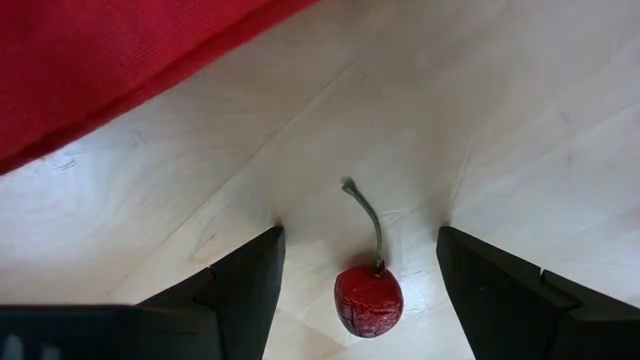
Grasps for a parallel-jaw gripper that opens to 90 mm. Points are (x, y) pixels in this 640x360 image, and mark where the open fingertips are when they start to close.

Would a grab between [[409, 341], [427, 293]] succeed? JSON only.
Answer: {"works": false, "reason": "misses"}

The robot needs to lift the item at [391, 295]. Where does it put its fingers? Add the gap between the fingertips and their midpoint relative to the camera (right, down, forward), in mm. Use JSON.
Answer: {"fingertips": [[316, 276], [418, 286]], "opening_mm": 36, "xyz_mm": [16, 34, 112]}

